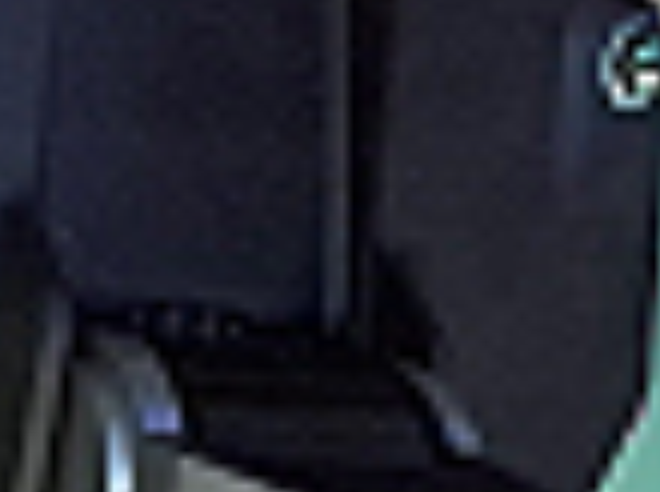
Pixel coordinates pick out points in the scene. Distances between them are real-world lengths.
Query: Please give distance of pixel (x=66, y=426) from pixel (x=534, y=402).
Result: approx 33.1 cm
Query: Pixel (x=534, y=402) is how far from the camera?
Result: 64.0 cm.
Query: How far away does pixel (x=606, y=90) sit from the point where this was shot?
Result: I'd say 65.3 cm.
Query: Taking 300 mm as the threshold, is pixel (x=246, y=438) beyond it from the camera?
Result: Yes
